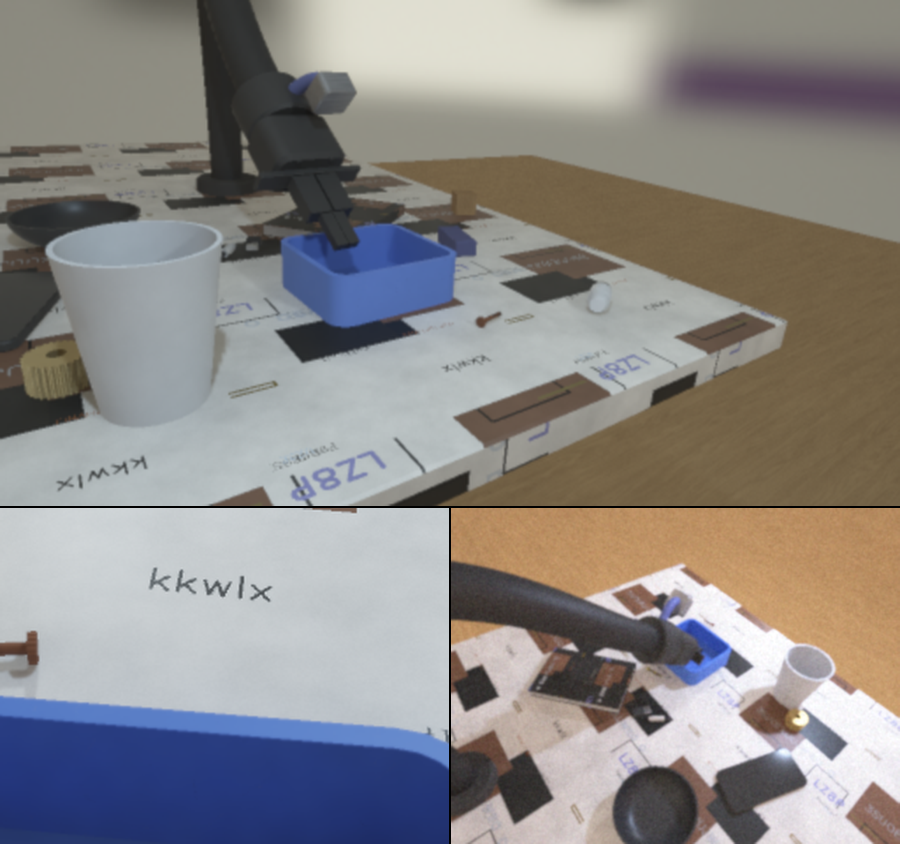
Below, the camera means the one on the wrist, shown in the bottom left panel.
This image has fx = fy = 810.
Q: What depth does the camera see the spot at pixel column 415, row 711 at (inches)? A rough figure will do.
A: about 9 in
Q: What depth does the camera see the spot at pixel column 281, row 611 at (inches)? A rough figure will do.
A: about 10 in
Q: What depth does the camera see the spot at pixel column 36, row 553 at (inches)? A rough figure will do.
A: about 11 in
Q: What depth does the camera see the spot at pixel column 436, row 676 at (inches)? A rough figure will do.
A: about 9 in
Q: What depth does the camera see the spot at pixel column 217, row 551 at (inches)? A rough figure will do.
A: about 11 in
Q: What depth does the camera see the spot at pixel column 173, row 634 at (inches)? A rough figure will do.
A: about 10 in
